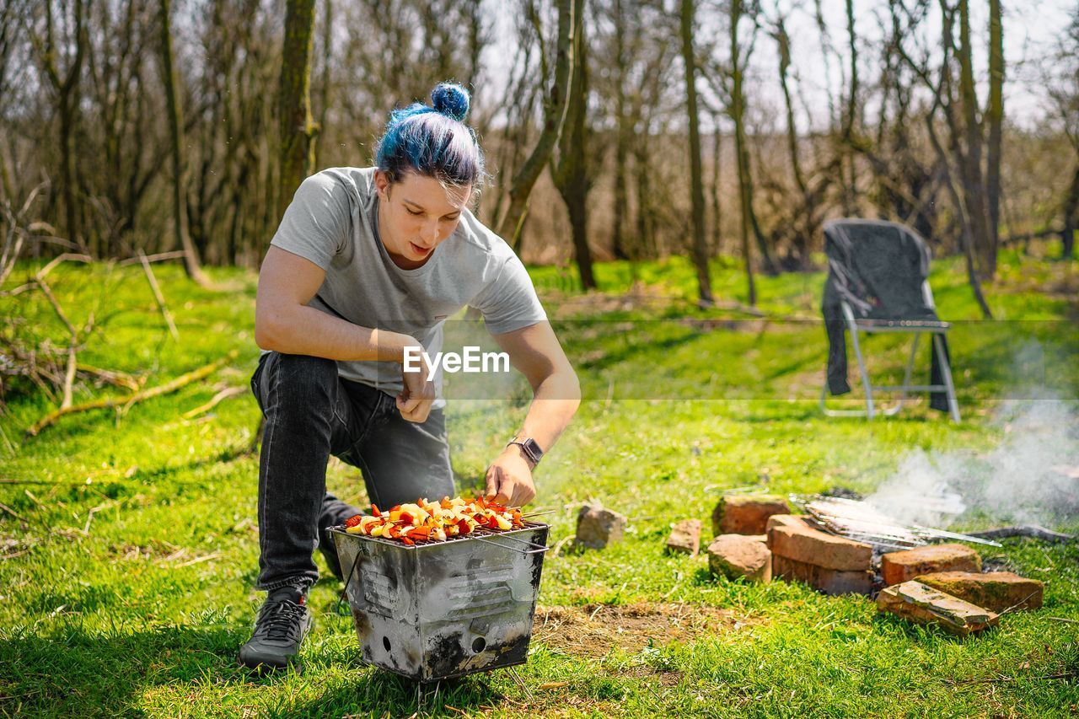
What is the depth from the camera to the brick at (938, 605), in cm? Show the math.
Opposite edges: (882, 589), (990, 626)
Actual span across the line of sight ≈ 35.2 cm
Apparent span = √((990 − 882)² + (626 − 589)²) = 114 px
Focal length ≈ 910 px
Distance from the camera = focal length × actual span / apparent span = 910 × 35.2 / 114 = 281.0 cm
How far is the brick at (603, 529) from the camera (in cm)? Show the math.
Opposite edges: (576, 525), (626, 525)
Actual span across the line of sight ≈ 20.5 cm
Apparent span = 626 − 576 = 50 px
Distance from the camera = focal length × actual span / apparent span = 910 × 20.5 / 50 = 373.1 cm
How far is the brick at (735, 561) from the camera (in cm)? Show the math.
Opposite edges: (708, 558), (771, 558)
Actual span across the line of sight ≈ 23.0 cm
Apparent span = 771 − 708 = 63 px
Distance from the camera = focal length × actual span / apparent span = 910 × 23.0 / 63 = 332.2 cm
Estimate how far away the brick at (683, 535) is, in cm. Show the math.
Opposite edges: (692, 518), (692, 556)
Actual span across the line of sight ≈ 15.0 cm
Apparent span = 556 − 518 = 38 px
Distance from the camera = focal length × actual span / apparent span = 910 × 15.0 / 38 = 359.2 cm
